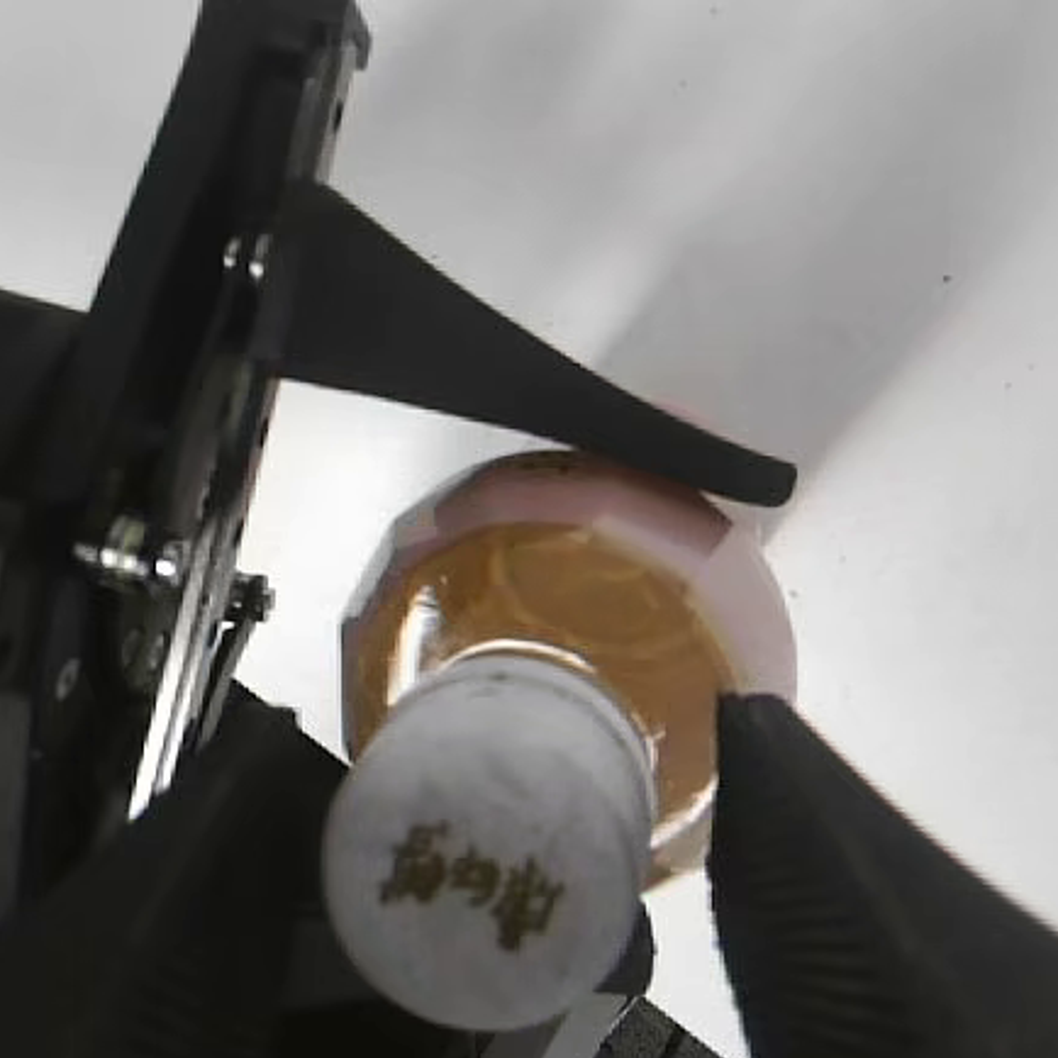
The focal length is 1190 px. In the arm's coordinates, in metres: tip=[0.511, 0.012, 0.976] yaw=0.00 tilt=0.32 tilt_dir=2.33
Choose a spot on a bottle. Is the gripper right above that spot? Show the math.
Bottle: pixel (549, 622)
Going straight down, the gripper lands at: (508, 791)
Offset right in the image ~ 0.000 m
Offset up in the image ~ 0.011 m
Image right, in the arm's axes = (cos(yaw), sin(yaw)) = (cos(0.00), sin(0.00)) = (1.000, 0.000)
Image up, in the arm's axes = (-sin(yaw), cos(yaw)) = (0.000, 1.000)
Move = offset right * image right + offset up * image up = 0.000 * (1.000, 0.000) + 0.011 * (0.000, 1.000) = (0.000, 0.011) m
Goal = tip + move = (0.511, 0.012) + (0.000, 0.011) = (0.511, 0.023) m
Distance to move = sqrt(0.000**2 + 0.011**2) = 0.011 m
Lined up (within 0.02 m)? 0.011 < 0.02, so yes
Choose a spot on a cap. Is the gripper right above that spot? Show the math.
Cap: pixel (491, 822)
Going straight down, the gripper lands at: (508, 791)
Offset right in the image ~ 0.002 m
Offset up in the image ~ 0.005 m, after correcting for the viewing angle (in raw pixels, the point is below the landing spot)
Image right, in the arm's axes = (cos(yaw), sin(yaw)) = (cos(0.00), sin(0.00)) = (1.000, 0.000)
Image up, in the arm's axes = (-sin(yaw), cos(yaw)) = (0.000, 1.000)
Move = offset right * image right + offset up * image up = 0.002 * (1.000, 0.000) + 0.005 * (0.000, 1.000) = (0.002, 0.005) m
Goal = tip + move = (0.511, 0.012) + (0.002, 0.005) = (0.513, 0.017) m
Distance to move = sqrt(0.002**2 + 0.005**2) = 0.005 m
Lined up (within 0.02 m)? 0.005 < 0.02, so yes
